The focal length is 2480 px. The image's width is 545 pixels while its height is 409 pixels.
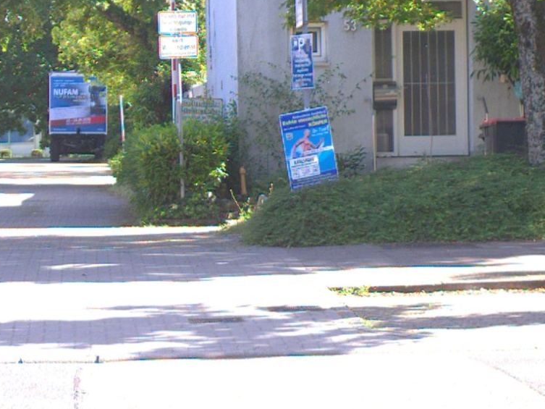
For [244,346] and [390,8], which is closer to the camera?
[244,346]

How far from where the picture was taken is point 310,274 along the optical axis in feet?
74.4

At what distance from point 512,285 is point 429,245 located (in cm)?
403

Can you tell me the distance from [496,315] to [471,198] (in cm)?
749

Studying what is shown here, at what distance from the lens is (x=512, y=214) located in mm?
26698

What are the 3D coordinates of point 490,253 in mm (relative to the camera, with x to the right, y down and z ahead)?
(2157, 479, 24667)

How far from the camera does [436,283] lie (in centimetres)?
2154

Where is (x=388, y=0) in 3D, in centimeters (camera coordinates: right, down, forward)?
(154, -268, 3286)

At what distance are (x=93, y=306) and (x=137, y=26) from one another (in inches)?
1837

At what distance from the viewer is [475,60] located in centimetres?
3789

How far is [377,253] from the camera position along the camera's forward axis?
81.2 feet

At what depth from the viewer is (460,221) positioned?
26607mm

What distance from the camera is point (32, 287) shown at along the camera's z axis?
21.8 meters

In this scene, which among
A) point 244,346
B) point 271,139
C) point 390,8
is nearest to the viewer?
point 244,346

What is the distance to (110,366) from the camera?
1630 cm

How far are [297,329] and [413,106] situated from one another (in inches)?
781

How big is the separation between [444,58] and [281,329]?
20144 millimetres

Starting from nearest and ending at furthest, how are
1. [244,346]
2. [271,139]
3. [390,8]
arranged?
[244,346] < [390,8] < [271,139]

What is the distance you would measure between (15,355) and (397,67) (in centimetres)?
2124

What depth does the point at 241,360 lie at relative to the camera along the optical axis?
16441 millimetres

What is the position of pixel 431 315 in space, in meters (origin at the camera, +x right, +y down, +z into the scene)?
(1.24, 0.86, 19.58)
